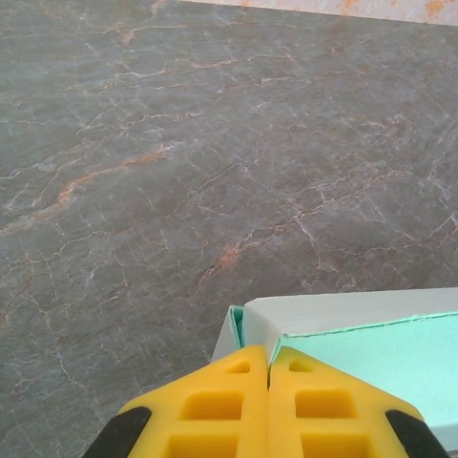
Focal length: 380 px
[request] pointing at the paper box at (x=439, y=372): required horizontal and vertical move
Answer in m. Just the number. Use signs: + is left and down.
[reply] [-0.049, 0.011]
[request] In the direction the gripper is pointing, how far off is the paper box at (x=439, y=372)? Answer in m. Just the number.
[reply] 0.010
